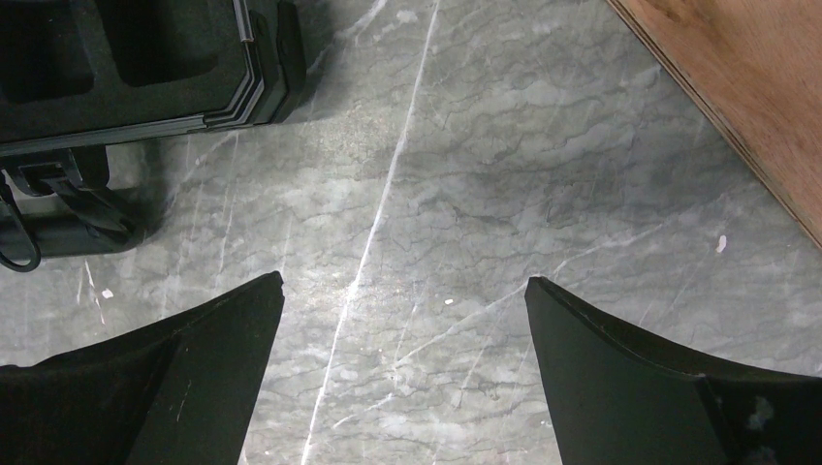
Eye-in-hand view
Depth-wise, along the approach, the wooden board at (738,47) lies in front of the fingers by 7.5cm.
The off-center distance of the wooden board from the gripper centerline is 12.8cm to the right.
